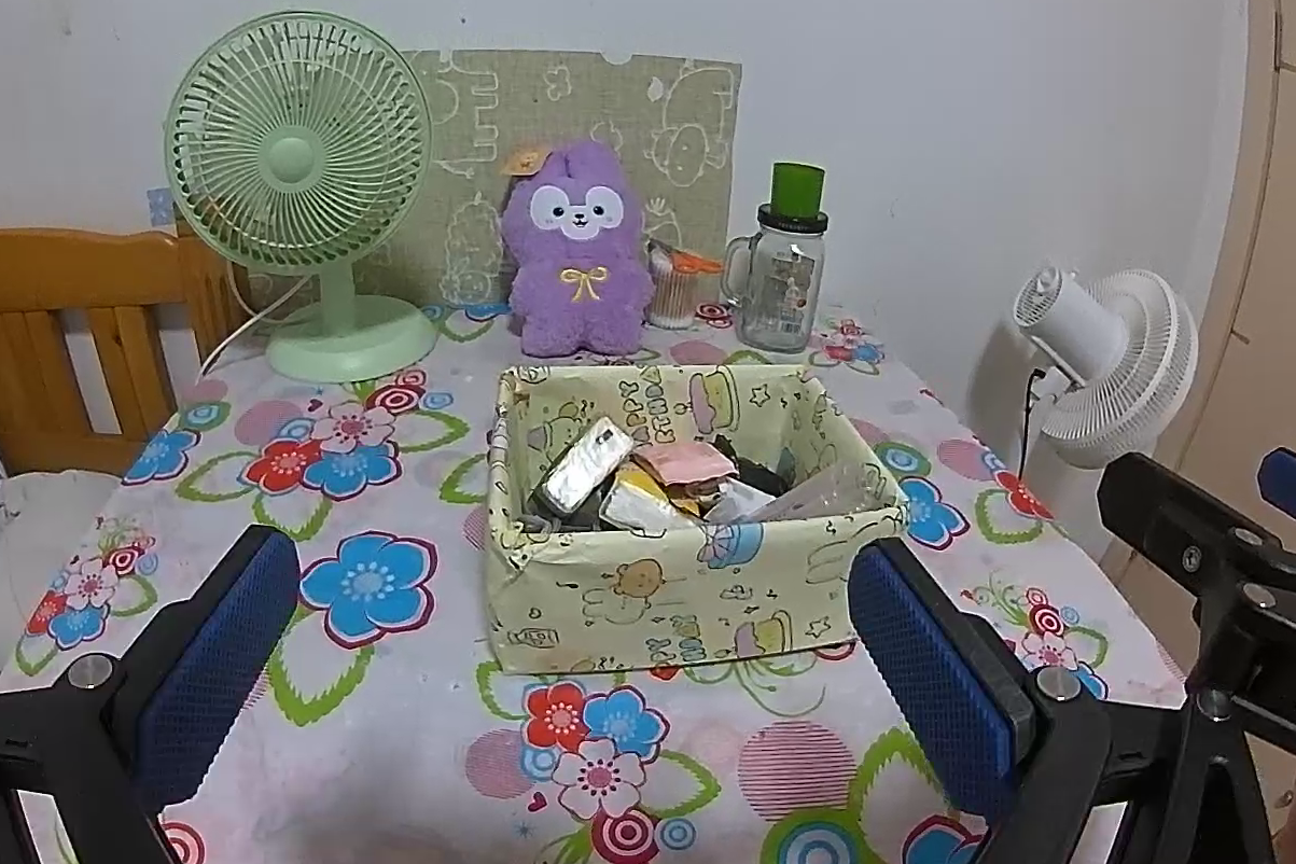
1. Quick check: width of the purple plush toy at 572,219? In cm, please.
12.4 cm
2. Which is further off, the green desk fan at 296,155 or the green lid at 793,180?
the green lid
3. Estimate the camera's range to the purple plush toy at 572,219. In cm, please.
62.9 cm
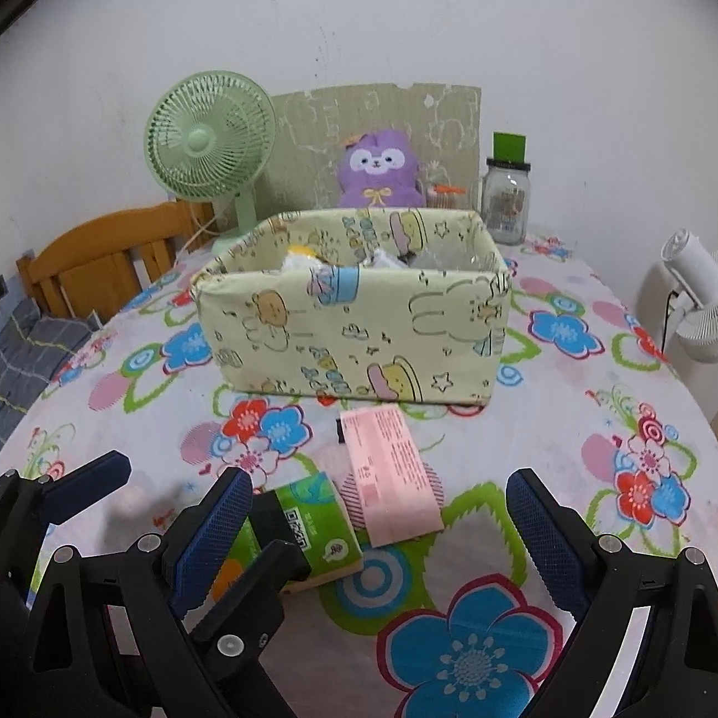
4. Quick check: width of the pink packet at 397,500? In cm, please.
3.9 cm
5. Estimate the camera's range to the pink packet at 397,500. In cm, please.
17.1 cm
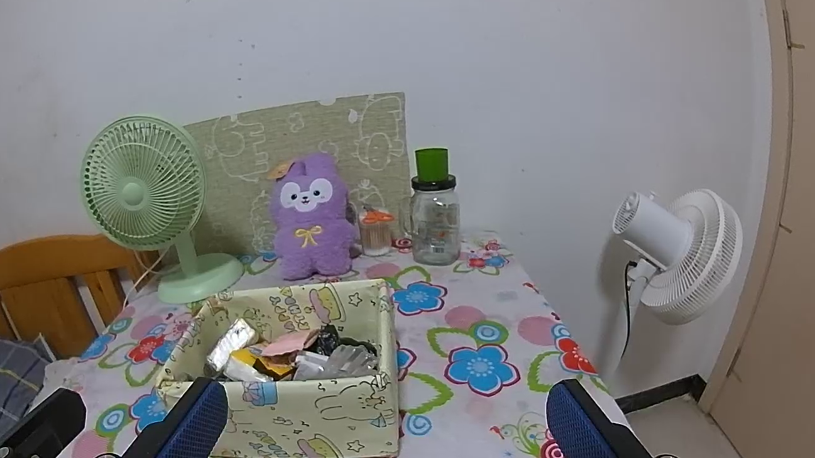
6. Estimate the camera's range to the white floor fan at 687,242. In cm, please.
57.4 cm
